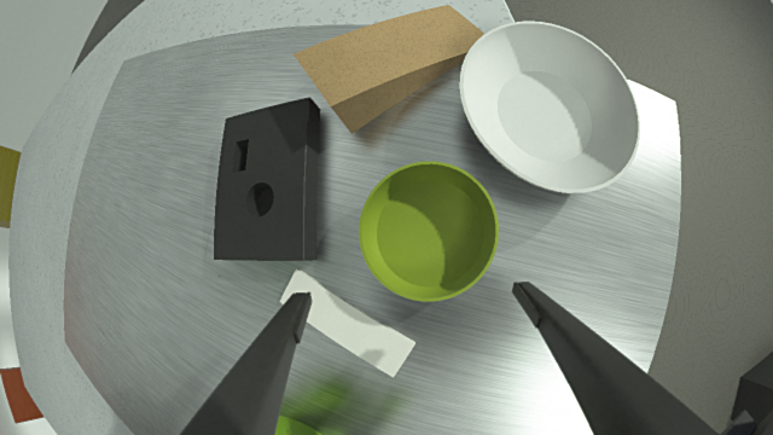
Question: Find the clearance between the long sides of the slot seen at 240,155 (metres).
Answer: 0.010m

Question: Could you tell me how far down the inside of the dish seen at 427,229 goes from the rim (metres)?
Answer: 0.014m

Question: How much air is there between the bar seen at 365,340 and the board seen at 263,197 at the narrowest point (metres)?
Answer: 0.004m

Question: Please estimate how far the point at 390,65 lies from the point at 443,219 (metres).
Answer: 0.078m

